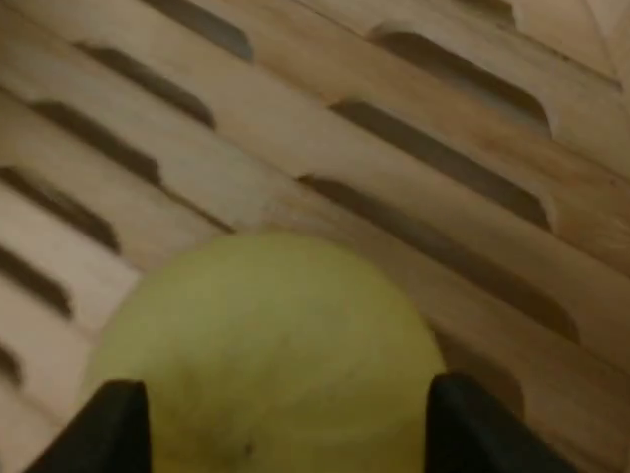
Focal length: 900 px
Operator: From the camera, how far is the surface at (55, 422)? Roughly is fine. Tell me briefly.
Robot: The depth of the surface at (55, 422) is 16 centimetres.
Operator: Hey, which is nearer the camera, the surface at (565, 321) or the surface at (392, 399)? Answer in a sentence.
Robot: Between the surface at (565, 321) and the surface at (392, 399), the one that comes first in depth is the surface at (392, 399).
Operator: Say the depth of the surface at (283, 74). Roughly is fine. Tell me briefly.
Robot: The depth at the surface at (283, 74) is 17 centimetres.
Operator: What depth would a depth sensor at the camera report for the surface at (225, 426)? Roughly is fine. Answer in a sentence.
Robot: Along the camera's viewing axis, the surface at (225, 426) is 12 centimetres out.
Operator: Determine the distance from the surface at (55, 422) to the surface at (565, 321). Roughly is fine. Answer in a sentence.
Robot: The surface at (55, 422) and the surface at (565, 321) are 9 centimetres apart.
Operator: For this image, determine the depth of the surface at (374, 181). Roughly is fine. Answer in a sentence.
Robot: The distance between the camera and the surface at (374, 181) comes out to 16 centimetres.
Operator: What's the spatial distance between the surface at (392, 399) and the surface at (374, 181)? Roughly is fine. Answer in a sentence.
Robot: A string stretched from the surface at (392, 399) to the surface at (374, 181) would measure 5 centimetres.
